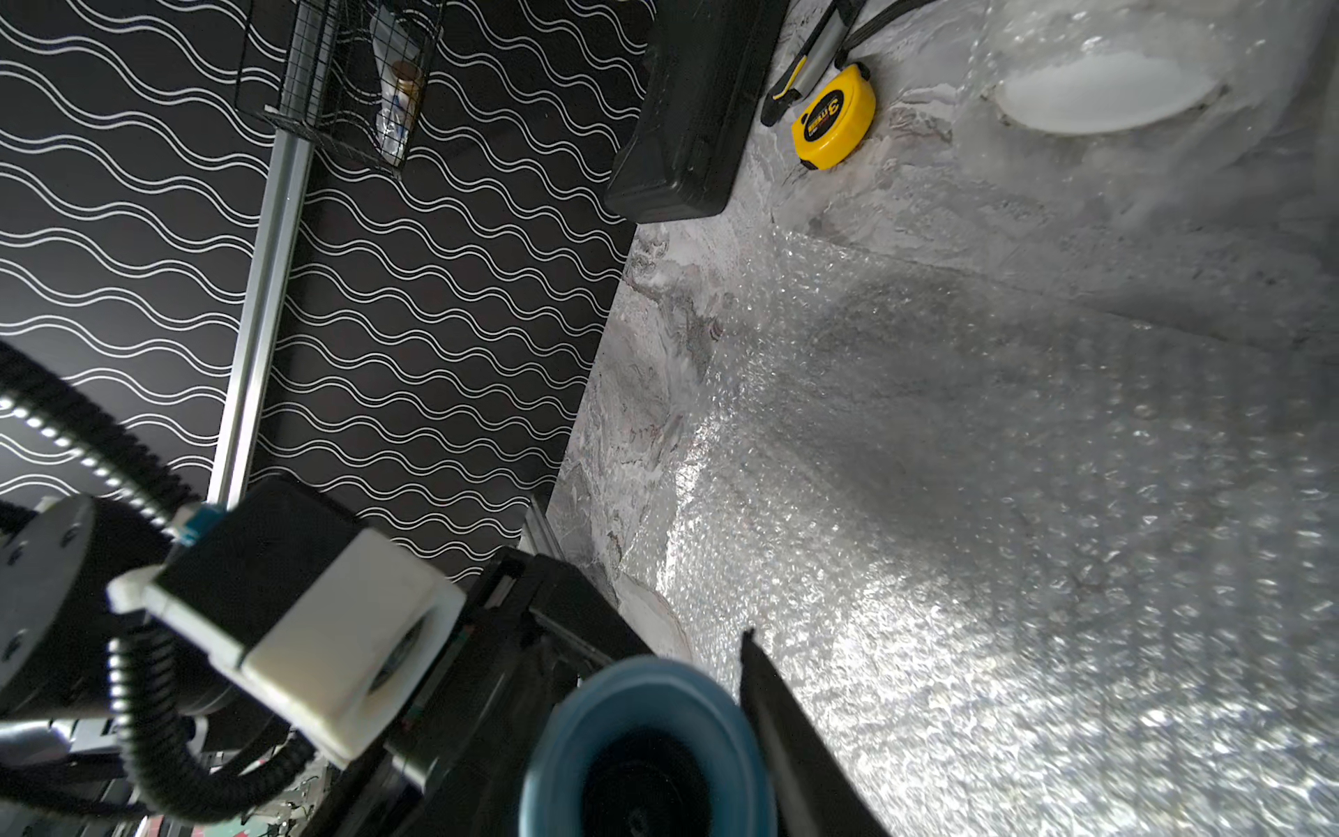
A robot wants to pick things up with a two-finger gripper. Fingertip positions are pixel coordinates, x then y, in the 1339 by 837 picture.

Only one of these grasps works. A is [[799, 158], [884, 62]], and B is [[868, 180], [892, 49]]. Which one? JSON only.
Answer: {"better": "A", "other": "slips"}

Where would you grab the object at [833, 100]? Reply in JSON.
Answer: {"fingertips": [[801, 172], [888, 76]]}

